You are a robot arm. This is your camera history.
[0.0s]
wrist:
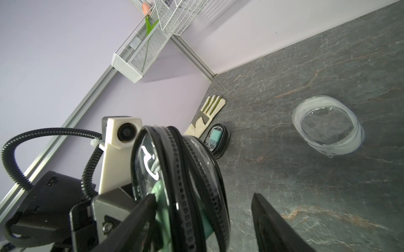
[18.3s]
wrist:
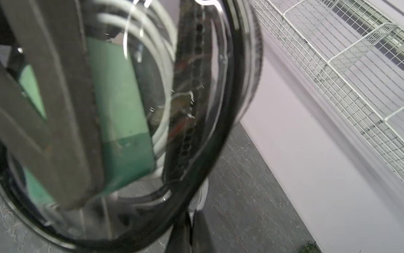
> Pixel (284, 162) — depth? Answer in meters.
0.627 m
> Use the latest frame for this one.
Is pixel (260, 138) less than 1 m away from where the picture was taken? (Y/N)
Y
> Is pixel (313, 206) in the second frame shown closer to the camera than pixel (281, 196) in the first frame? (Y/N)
N
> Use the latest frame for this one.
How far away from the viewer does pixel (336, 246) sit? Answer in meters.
0.551 m
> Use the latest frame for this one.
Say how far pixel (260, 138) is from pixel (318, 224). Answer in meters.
0.231 m
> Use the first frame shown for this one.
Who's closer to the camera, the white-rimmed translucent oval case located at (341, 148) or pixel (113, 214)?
pixel (113, 214)
